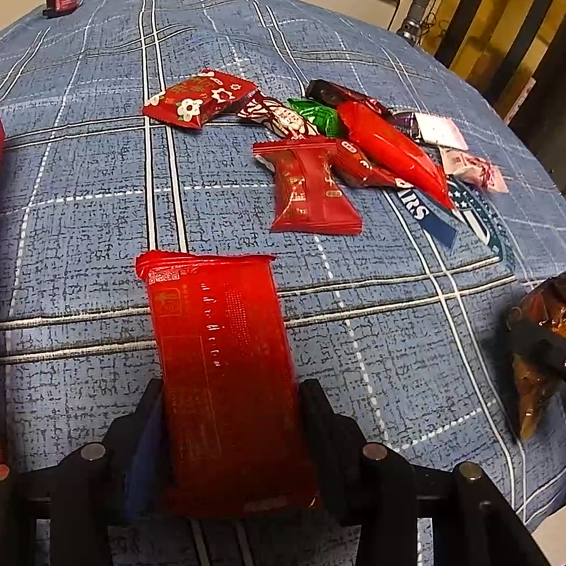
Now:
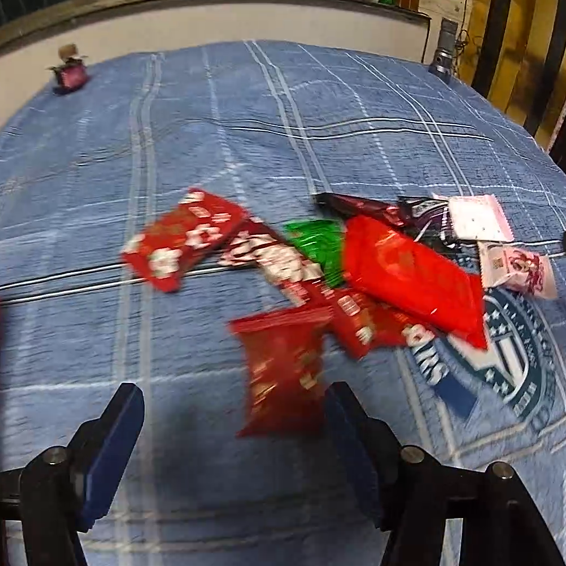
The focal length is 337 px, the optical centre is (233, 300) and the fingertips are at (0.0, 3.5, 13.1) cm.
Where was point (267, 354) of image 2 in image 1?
[294, 161]
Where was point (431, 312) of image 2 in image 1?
[410, 169]
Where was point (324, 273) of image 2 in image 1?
[323, 131]
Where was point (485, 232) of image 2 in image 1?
[444, 139]
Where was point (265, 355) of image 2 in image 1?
[293, 162]
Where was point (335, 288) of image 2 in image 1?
[335, 138]
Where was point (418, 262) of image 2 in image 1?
[397, 137]
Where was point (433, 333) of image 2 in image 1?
[413, 185]
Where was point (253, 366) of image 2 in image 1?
[282, 173]
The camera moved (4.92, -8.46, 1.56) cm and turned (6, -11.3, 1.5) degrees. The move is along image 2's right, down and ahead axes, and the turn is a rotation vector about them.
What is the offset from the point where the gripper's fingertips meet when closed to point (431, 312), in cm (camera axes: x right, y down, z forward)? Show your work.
In image 1: (410, 169)
Lens distortion: too large to triangulate
Depth: about 16.9 cm
Right of the camera: about 11.4 cm
Down from the camera: about 0.7 cm
Offset = (right, down, depth) - fingertips = (11.4, 0.7, 16.9) - (0.0, 3.5, 13.1) = (11.4, -2.8, 3.8) cm
Is that point where the fingertips would close? no
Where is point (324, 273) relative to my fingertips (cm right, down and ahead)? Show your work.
In image 1: (323, 131)
Lens distortion: too large to triangulate
Depth: about 19.1 cm
Right of the camera: about 5.3 cm
Down from the camera: about -1.6 cm
Offset = (right, down, depth) - fingertips = (5.3, -1.6, 19.1) - (0.0, 3.5, 13.1) = (5.3, -5.1, 6.0) cm
Is that point where the fingertips would close? no
